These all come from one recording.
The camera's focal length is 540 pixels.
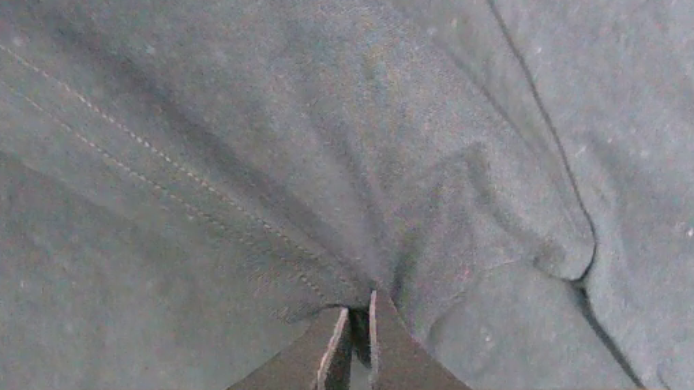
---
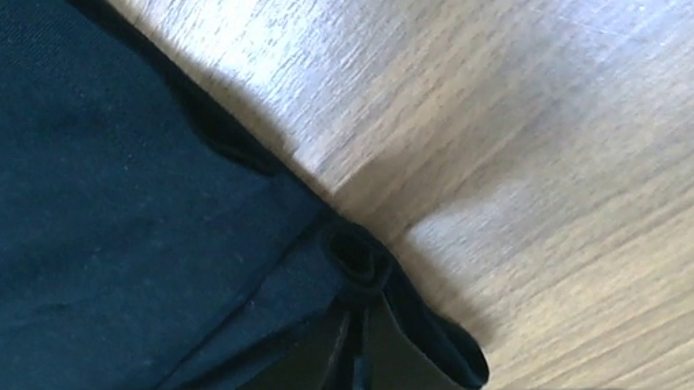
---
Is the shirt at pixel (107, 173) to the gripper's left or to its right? left
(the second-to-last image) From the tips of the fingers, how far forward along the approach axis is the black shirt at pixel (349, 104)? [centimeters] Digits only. 5.3
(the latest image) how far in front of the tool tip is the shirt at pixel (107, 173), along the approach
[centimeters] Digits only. 2.6
